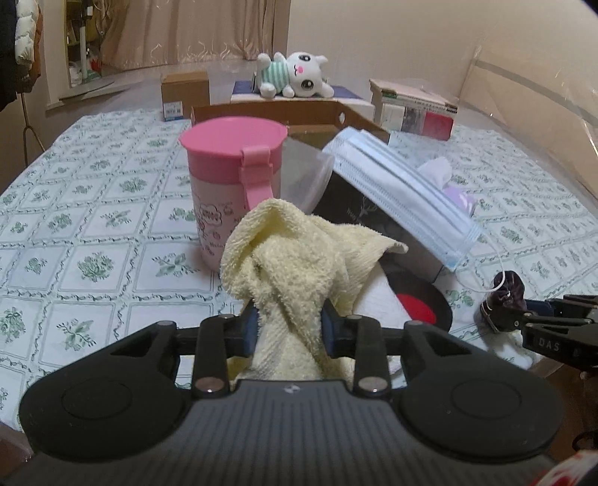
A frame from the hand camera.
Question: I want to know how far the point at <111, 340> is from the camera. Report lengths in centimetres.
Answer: 19.7

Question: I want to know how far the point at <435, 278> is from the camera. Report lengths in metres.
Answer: 0.267

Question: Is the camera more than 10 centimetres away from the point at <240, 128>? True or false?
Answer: true

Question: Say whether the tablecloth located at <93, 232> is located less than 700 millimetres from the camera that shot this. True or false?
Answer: true

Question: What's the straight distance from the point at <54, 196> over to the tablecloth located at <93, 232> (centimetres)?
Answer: 17.2

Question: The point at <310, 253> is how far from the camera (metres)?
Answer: 0.133

